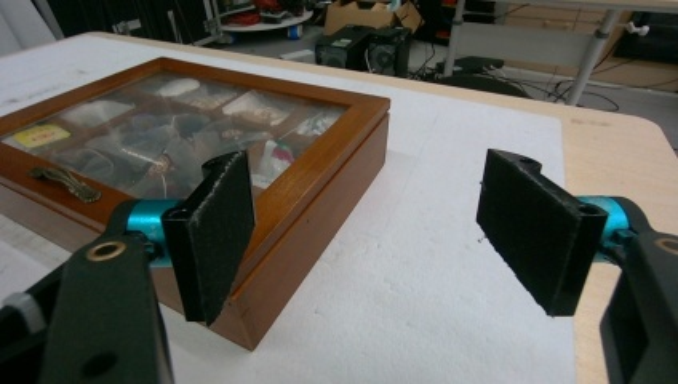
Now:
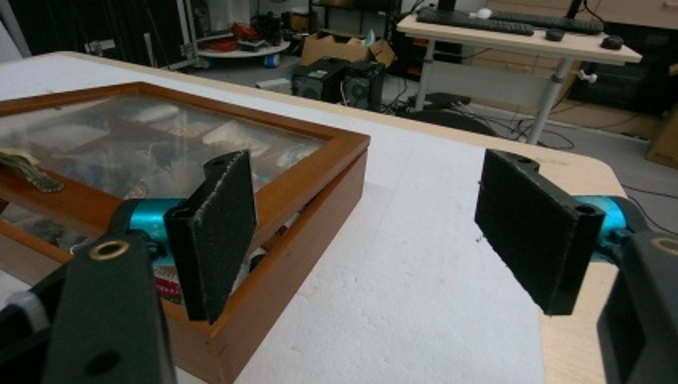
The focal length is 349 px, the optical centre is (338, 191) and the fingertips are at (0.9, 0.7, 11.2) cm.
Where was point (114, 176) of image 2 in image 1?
[138, 149]
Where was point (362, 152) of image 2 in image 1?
[381, 120]
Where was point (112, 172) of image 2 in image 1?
[137, 144]
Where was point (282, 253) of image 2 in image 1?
[302, 219]
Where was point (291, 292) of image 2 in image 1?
[314, 257]
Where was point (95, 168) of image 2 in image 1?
[120, 142]
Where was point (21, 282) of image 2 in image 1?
[63, 250]
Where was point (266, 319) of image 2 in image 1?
[288, 283]
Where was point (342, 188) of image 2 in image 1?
[362, 155]
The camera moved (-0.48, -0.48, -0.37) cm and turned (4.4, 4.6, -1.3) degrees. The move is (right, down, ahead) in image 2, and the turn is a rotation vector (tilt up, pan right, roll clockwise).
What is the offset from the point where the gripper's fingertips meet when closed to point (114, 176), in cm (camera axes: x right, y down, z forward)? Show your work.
Same point in image 1: (138, 149)
Lens distortion: small, but there's too little parallax to triangulate reliably
Estimated depth ≈ 23.1 cm
Right of the camera ≈ -15.0 cm
Down from the camera ≈ -1.0 cm
Offset = (right, down, depth) − fingertips = (-15.0, -1.0, 23.1) − (0.9, 0.7, 11.2) = (-15.9, -1.7, 11.9) cm
If I closed now, would that point be between the fingertips? no
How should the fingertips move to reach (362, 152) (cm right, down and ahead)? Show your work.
Same point in image 1: (381, 120)
Lens distortion: small
Corrected for the turn = (381, 120) rotated by (-4.4, -4.6, 1.3) degrees = (354, 149)
Shift in x = 354 − 362 = -8 px, too small to triangulate
Estimated depth ≈ 28.4 cm
Right of the camera = (x − centre x) × depth / focal length = (362 − 338) × 28.4 / 349 = 2.0 cm
Down from the camera = (y − centre y) × depth / focal length = (152 − 191) × 28.4 / 349 = -3.2 cm
Offset = (right, down, depth) − fingertips = (2.0, -3.2, 28.4) − (0.9, 0.7, 11.2) = (1.1, -3.9, 17.2) cm
If I closed now, would that point be between the fingertips? no
